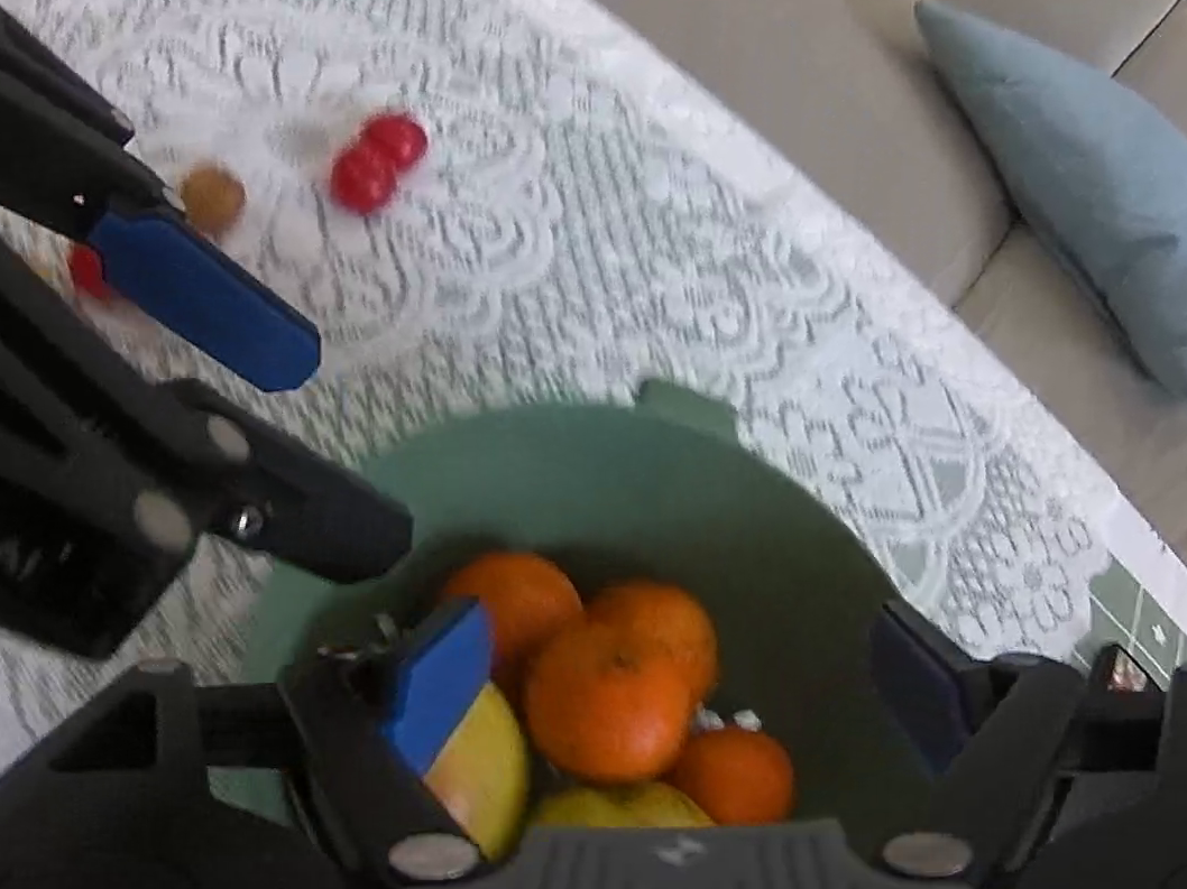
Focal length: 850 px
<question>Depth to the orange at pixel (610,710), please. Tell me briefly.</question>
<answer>It's 8.0 inches away.</answer>
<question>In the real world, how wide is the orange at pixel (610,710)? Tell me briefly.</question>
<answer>1.8 inches</answer>
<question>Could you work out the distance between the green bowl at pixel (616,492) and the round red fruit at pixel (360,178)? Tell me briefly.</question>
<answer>approx 7.2 inches</answer>
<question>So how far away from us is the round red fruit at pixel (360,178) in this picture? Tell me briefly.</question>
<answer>It's 12.9 inches away.</answer>
